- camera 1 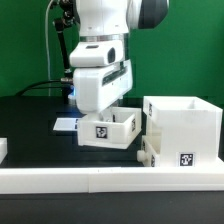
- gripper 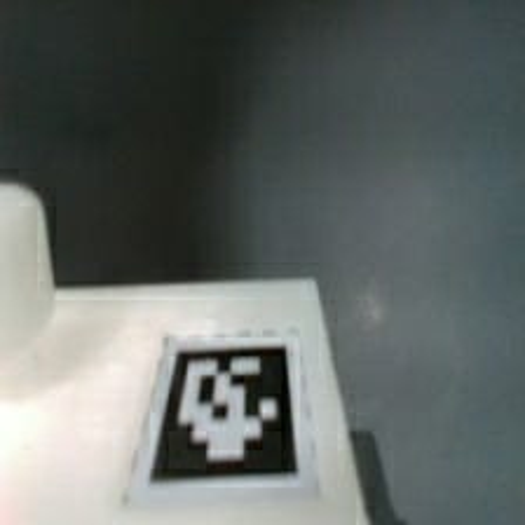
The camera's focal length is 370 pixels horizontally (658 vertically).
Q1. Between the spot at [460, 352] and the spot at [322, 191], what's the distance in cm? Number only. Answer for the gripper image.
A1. 7.3

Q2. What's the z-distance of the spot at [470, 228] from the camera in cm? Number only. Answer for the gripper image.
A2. 14.2

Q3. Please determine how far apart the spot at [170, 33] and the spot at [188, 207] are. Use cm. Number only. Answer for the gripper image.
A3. 3.2

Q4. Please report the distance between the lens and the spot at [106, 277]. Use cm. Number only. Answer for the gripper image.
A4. 13.1

